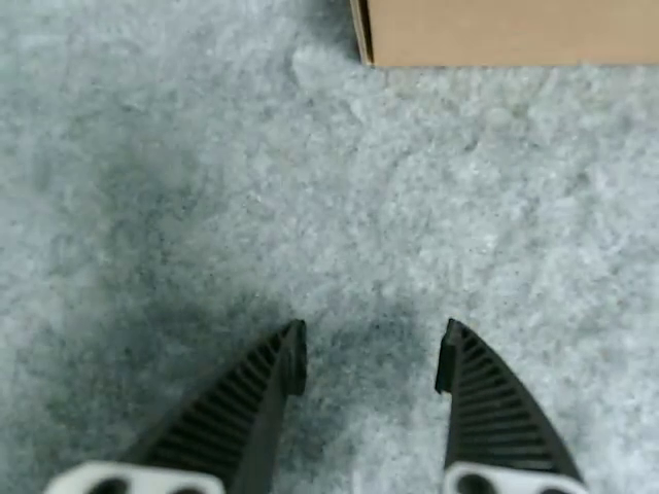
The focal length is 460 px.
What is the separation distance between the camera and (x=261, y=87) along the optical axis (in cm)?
15.7

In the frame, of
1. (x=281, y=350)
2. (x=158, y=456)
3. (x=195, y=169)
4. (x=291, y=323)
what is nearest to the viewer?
(x=158, y=456)

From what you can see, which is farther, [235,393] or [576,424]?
[576,424]

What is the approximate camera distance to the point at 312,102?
0.505 feet

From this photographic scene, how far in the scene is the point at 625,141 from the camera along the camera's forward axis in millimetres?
140

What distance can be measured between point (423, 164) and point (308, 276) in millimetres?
50

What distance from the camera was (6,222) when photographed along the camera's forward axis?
6.21 inches

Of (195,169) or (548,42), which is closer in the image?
(548,42)

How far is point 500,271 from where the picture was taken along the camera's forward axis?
0.137m

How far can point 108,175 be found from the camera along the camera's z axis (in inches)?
6.19

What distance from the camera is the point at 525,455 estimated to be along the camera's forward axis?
0.263 ft

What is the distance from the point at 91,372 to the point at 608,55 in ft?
0.601

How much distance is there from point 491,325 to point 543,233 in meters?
0.031

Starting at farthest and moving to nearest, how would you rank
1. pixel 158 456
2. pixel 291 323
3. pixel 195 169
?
pixel 195 169 → pixel 291 323 → pixel 158 456

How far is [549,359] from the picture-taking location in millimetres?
131

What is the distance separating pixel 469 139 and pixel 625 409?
3.47 inches

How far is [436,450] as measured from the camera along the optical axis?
129 millimetres

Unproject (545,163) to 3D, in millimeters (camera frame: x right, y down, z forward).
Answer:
(62, -26, 141)

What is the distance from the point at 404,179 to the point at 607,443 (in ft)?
0.303

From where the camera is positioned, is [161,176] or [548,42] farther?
[161,176]

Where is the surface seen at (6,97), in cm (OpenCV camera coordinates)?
(-12.2, -5.5, 16.8)

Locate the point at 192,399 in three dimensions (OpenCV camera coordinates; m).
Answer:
(-0.030, 0.030, 0.093)

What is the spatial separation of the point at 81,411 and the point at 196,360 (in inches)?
1.51
